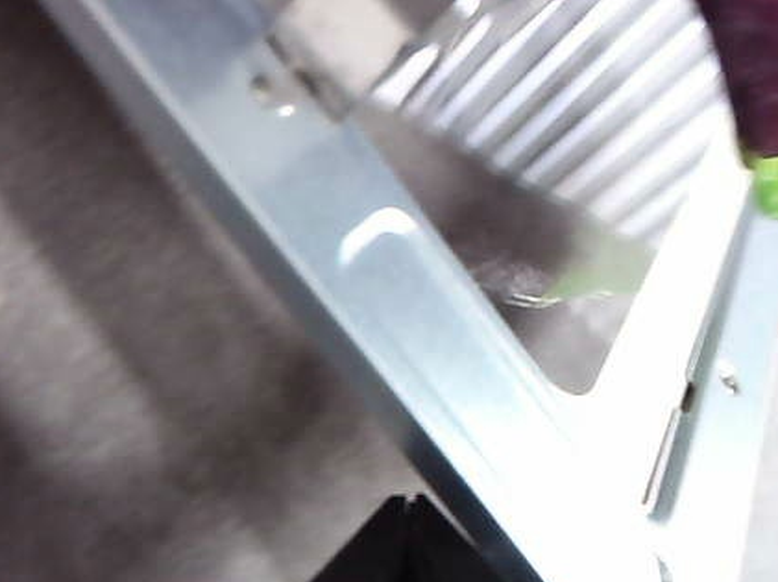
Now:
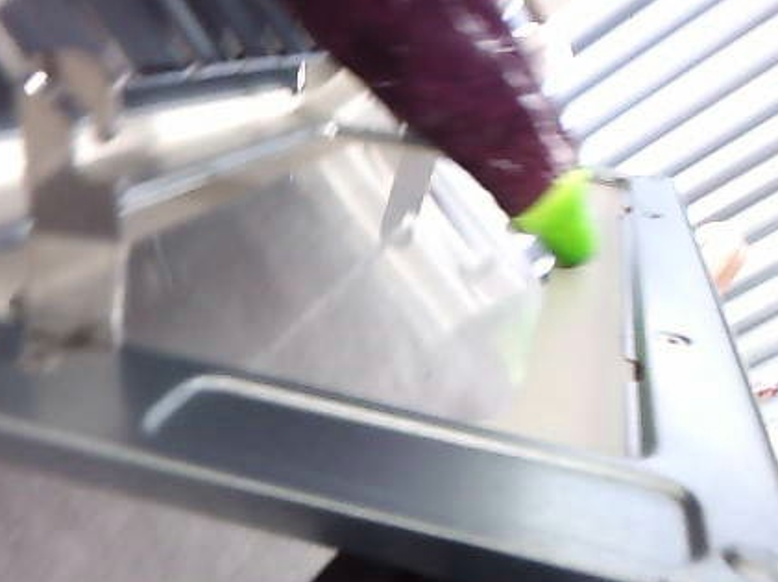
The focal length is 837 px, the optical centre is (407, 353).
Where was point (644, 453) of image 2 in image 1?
moved
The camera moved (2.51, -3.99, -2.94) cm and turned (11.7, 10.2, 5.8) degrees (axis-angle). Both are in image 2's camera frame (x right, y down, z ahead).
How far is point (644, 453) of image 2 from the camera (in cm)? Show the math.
Same point in image 1: it moved, so can't triangulate
Depth by eye ≈ 11.9 cm
